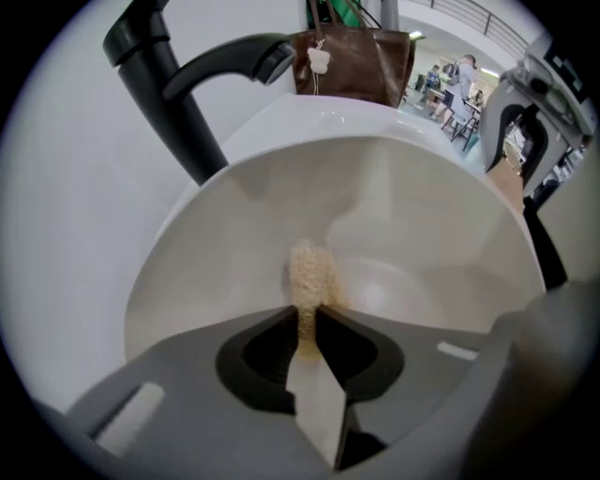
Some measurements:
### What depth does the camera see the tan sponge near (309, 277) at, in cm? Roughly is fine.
10

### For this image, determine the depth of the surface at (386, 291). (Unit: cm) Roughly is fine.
11

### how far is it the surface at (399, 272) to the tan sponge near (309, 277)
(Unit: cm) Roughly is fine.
9

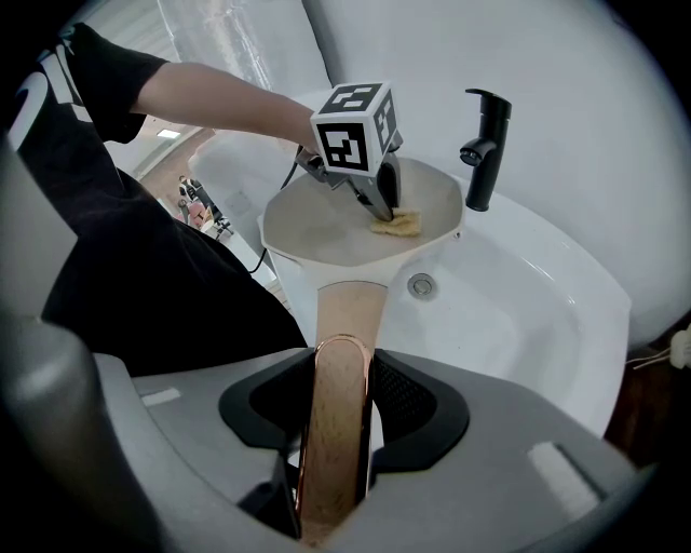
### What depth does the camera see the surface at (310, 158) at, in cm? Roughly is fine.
22

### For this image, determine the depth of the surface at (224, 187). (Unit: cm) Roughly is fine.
33

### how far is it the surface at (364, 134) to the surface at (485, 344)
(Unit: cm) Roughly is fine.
25

